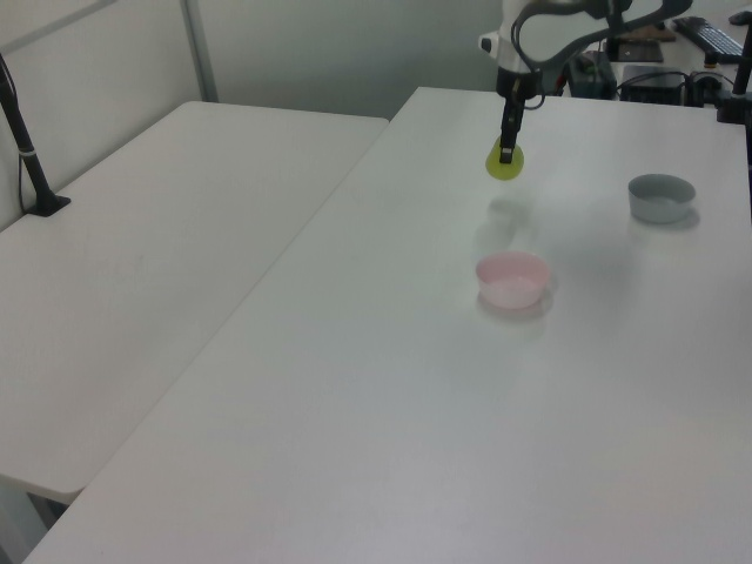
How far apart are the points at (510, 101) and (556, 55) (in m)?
0.198
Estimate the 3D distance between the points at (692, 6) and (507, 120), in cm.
36.3
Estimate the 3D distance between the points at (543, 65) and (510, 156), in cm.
25.8
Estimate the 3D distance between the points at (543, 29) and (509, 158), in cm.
30.5
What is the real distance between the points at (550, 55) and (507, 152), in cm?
26.7
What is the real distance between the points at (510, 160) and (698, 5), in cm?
44.1
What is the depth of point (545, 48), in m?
1.047
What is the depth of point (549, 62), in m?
1.065
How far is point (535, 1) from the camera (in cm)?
112.3
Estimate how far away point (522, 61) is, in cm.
118.8
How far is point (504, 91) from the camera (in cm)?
124.2
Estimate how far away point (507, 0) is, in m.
1.151
